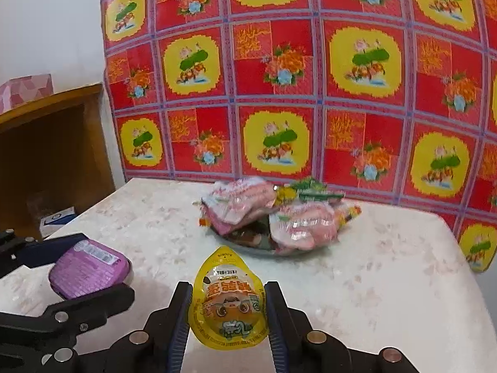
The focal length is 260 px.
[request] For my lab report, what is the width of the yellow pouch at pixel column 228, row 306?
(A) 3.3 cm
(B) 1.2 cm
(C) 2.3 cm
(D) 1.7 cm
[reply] (A) 3.3 cm
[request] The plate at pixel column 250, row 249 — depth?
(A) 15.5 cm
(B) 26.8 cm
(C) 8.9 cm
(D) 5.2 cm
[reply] (B) 26.8 cm
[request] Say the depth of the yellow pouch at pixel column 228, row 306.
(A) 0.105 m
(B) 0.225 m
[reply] (A) 0.105 m
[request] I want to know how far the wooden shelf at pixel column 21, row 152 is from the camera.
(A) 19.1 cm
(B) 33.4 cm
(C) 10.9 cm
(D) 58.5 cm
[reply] (D) 58.5 cm
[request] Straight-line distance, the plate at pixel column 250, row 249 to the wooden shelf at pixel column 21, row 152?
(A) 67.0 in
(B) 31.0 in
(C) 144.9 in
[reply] (B) 31.0 in
